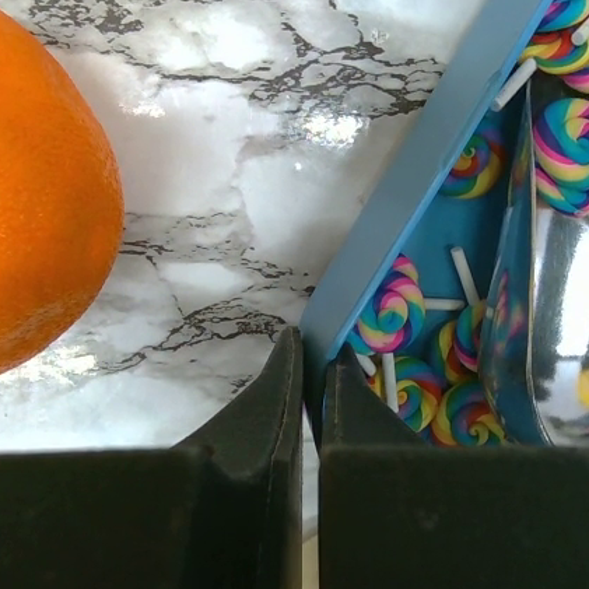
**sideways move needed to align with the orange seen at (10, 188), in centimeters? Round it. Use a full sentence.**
With respect to the gripper tips, the lateral displacement of the orange seen at (10, 188) is 5 cm to the left.

